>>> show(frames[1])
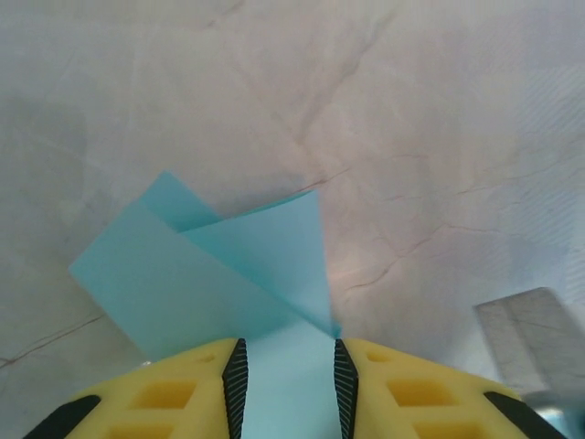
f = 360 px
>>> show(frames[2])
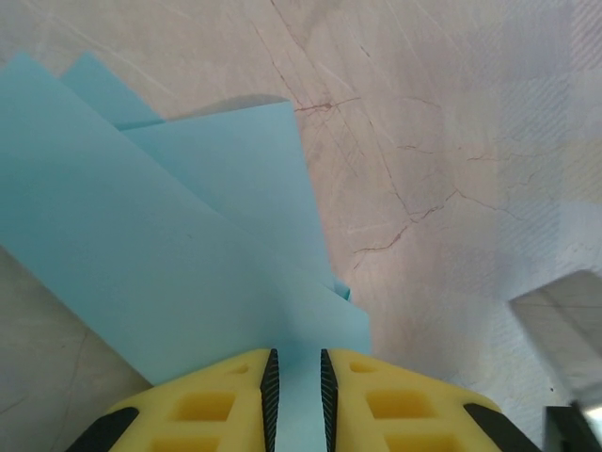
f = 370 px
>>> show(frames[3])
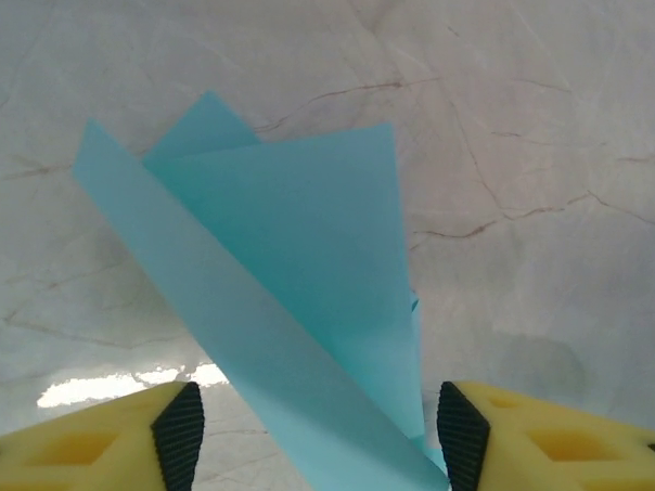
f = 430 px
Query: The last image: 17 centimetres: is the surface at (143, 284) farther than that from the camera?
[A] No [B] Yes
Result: A
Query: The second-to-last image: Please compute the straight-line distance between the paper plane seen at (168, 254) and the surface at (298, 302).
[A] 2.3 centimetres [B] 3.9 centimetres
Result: B
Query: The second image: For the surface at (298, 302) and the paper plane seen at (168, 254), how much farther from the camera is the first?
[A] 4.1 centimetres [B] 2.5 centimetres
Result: B
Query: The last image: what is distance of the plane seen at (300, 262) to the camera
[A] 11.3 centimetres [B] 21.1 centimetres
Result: A
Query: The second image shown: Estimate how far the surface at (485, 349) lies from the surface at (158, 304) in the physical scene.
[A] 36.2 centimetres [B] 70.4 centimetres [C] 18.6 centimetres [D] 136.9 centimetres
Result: C
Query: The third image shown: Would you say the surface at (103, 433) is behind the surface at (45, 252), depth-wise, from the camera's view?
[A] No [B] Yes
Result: A
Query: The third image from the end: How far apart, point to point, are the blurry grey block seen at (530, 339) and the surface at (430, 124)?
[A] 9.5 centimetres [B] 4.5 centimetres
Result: A
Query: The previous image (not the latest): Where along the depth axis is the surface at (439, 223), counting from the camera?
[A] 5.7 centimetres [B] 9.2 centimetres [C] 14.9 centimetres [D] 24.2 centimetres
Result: C
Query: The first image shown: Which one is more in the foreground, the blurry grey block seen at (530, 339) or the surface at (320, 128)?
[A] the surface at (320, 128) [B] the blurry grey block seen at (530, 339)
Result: B
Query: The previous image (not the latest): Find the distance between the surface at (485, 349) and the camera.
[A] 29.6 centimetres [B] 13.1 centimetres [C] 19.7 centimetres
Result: C
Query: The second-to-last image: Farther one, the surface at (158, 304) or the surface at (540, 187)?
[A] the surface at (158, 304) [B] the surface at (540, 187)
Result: B
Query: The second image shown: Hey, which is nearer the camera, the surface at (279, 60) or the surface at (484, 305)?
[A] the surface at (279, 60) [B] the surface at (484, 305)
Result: A
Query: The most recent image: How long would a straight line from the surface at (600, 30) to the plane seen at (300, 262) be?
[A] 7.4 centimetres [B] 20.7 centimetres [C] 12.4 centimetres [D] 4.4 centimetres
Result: C
